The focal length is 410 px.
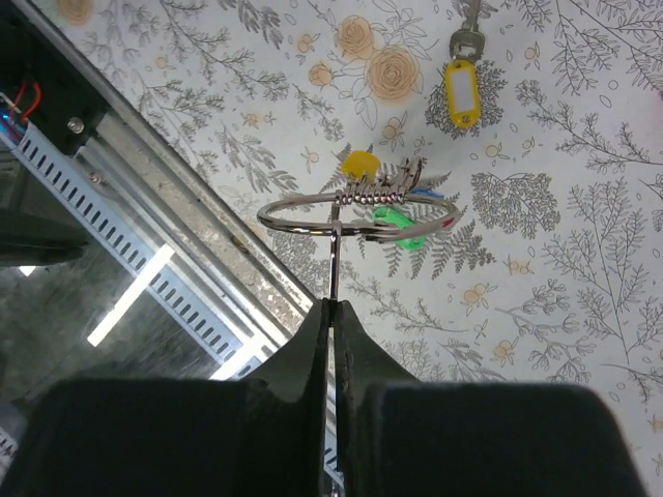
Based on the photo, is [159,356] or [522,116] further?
[159,356]

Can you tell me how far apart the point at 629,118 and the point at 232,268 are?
0.346 m

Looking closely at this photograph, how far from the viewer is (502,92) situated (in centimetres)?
30.1

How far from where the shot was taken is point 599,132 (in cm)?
29.4

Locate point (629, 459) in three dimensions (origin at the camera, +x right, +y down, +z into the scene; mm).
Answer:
(23, 16, 31)

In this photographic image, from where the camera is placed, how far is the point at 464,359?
0.366 m

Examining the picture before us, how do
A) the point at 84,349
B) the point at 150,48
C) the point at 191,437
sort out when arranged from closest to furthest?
the point at 191,437
the point at 150,48
the point at 84,349

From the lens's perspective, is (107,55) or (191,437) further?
(107,55)

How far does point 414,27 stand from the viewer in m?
0.302

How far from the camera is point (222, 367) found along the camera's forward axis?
427 millimetres

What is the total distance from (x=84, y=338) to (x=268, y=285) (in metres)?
0.244

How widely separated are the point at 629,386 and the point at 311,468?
1.252 feet

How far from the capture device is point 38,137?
397mm

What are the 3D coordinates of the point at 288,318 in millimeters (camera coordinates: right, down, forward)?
(-45, 63, 394)

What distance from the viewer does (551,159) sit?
0.306 metres

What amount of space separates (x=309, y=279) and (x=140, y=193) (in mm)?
185

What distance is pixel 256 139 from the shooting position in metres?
0.352
